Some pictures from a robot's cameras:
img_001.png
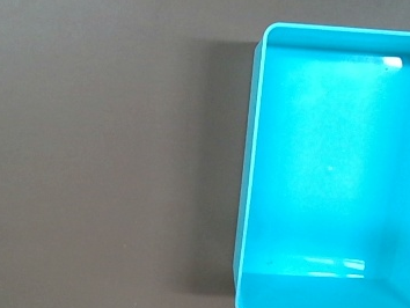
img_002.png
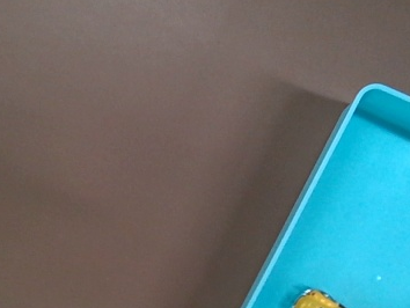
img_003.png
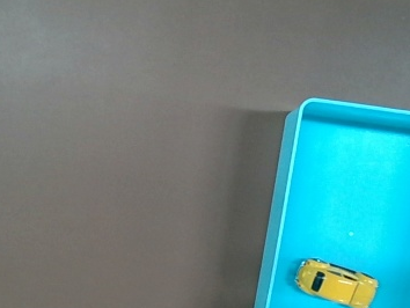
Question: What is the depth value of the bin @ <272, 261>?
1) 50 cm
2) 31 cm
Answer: 1

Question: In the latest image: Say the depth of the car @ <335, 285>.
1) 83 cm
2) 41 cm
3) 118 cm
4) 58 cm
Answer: 4

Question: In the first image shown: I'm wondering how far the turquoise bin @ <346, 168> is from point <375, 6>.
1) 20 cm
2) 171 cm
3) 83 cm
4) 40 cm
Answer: 1

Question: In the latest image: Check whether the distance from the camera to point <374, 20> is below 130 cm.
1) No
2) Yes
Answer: 2

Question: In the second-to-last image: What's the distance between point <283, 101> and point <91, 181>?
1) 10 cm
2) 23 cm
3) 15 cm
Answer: 2

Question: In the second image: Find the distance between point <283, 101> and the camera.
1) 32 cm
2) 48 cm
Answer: 2

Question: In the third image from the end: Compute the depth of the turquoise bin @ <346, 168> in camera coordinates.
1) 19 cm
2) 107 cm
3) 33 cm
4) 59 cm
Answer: 4

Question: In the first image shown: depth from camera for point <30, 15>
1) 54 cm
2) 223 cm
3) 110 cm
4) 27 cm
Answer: 1

